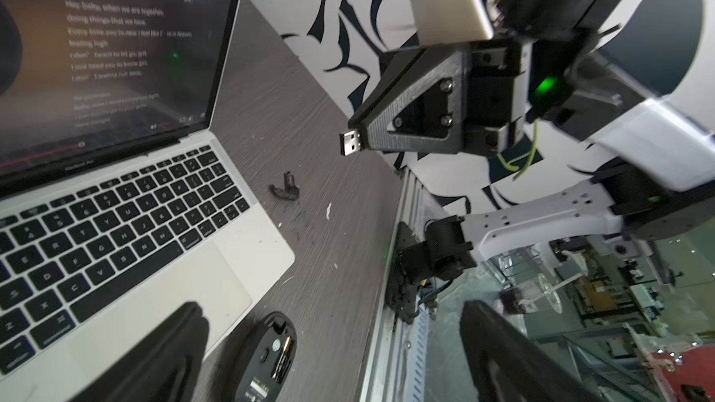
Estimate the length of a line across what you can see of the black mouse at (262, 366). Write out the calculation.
True size ≈ 5.8 cm
Opposite edges: (237, 355), (286, 377)
Size in the image = √((286 − 237)² + (377 − 355)²) = 54 px
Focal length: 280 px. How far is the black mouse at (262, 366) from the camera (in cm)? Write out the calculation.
Depth = focal length × true size / size in the image = 280 × 5.8 / 54 = 30.1 cm
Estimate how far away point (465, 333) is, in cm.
9.8
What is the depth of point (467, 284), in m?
0.729
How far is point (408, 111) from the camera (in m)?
0.187
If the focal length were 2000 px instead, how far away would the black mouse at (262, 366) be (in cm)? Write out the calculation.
Depth = focal length × true size / size in the image = 2000 × 5.8 / 54 = 214.8 cm
